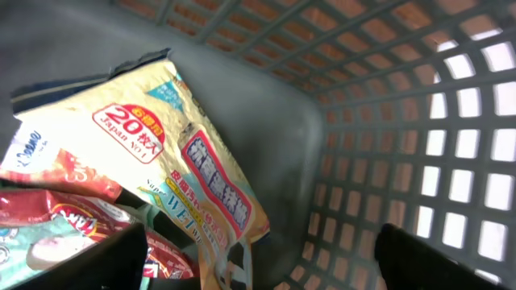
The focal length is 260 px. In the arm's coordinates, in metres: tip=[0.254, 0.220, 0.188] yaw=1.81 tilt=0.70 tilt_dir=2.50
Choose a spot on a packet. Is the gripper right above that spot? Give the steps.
Packet: at (137, 126)
Where the gripper would land: (187, 195)
Error right in the picture ≈ -0.027 m
Error up in the picture ≈ 0.043 m
Picture right, in the arm's axes = (cos(yaw), sin(yaw)) = (cos(1.81), sin(1.81)) = (-0.237, 0.972)
Picture up, in the arm's axes = (-sin(yaw), cos(yaw)) = (-0.972, -0.237)
Move = error right × picture right + error up × picture up = -0.027 × (-0.237, 0.972) + 0.043 × (-0.972, -0.237) = (-0.035, -0.036) m
New position = tip + move = (0.254, 0.220) + (-0.035, -0.036) = (0.219, 0.184) m
Length of the move = √((-0.035)² + (-0.036)²) = 0.050 m
Lined up (within 0.02 m)? 0.050 ≥ 0.02, so no
